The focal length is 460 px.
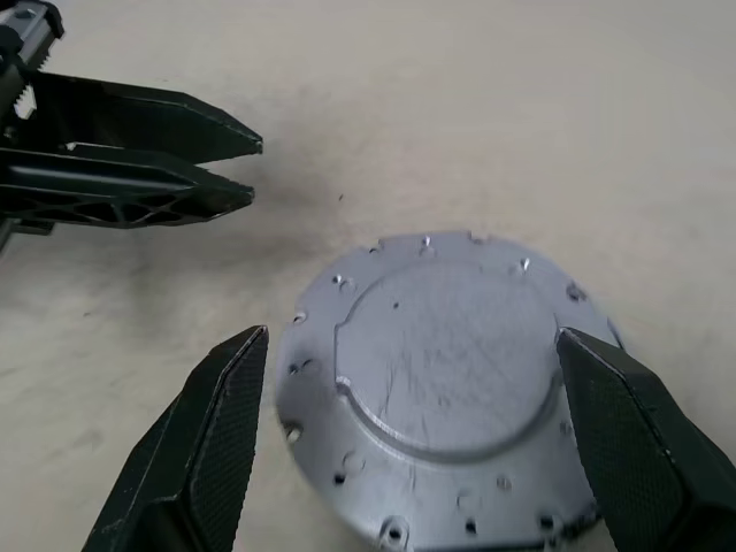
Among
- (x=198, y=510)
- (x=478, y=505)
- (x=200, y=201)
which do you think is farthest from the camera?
(x=200, y=201)

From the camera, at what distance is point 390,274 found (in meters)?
0.135

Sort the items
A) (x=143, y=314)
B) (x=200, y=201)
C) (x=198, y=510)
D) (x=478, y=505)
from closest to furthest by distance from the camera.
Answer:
(x=198, y=510)
(x=478, y=505)
(x=200, y=201)
(x=143, y=314)

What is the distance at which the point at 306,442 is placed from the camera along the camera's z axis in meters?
0.105

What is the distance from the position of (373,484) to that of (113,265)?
0.491 feet

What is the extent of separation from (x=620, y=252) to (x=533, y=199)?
41 mm

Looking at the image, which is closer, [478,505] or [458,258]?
[478,505]

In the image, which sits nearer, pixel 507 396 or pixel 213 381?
pixel 213 381

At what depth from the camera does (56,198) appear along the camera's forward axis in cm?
12.1

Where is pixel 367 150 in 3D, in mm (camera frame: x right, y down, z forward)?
(1, -62, 226)

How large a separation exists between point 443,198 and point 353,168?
1.88 inches

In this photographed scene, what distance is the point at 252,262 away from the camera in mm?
183

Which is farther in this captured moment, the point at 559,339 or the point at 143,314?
the point at 143,314

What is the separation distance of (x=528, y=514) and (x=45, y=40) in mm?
199

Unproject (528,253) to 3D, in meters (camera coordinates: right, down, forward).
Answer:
(0.049, -0.006, 0.135)

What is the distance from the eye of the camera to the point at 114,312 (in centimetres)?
17.6

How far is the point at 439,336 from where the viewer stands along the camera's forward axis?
117 mm

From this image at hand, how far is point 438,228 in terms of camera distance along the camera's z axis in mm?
189

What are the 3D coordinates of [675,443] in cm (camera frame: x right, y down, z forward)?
(4.5, 2.5, 6.5)

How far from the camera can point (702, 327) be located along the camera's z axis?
146 mm

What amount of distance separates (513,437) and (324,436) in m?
0.042

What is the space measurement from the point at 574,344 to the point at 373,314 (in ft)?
0.168

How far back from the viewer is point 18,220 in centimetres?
13.8
